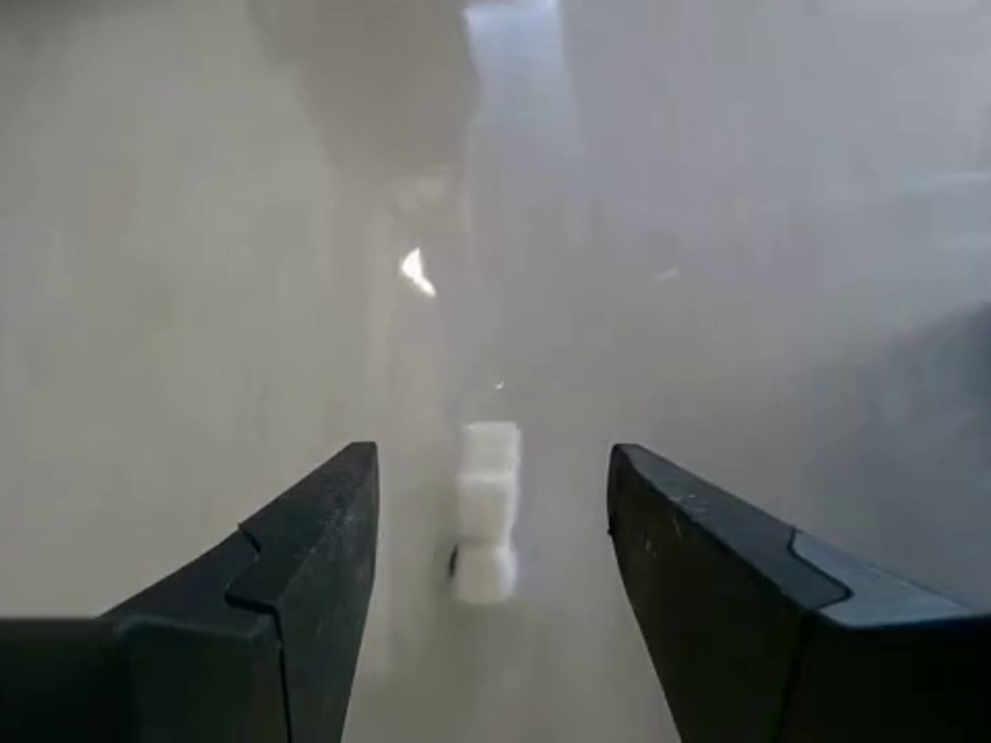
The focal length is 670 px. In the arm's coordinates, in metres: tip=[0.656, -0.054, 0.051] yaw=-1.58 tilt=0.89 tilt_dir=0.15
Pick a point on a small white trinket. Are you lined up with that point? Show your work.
Small white trinket: pixel (488, 508)
Spot straight below the gripper: (529, 541)
Offset right in the image ≈ -0.008 m
Offset up in the image ≈ 0.007 m
Image right, in the arm's axes = (cos(yaw), sin(yaw)) = (cos(-1.58), sin(-1.58)) = (-0.009, -1.000)
Image up, in the arm's axes = (-sin(yaw), cos(yaw)) = (1.000, -0.009)
Move = offset right * image right + offset up * image up = -0.008 * (-0.009, -1.000) + 0.007 * (1.000, -0.009) = (0.007, 0.008) m
New position = tip + move = (0.656, -0.054) + (0.007, 0.008) = (0.663, -0.046) m
Distance to move = sqrt(0.007^2 + 0.008^2) = 0.011 m
Lined up (within 0.02 m)? 0.011 < 0.02, so yes
